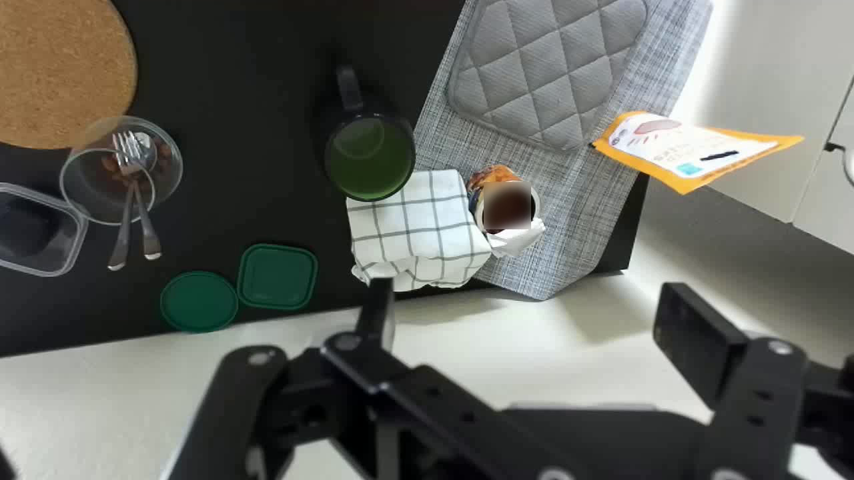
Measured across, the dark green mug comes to 0.10 meters.
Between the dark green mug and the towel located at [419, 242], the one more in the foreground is the dark green mug.
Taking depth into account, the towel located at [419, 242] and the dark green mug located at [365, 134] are 0.17 meters apart.
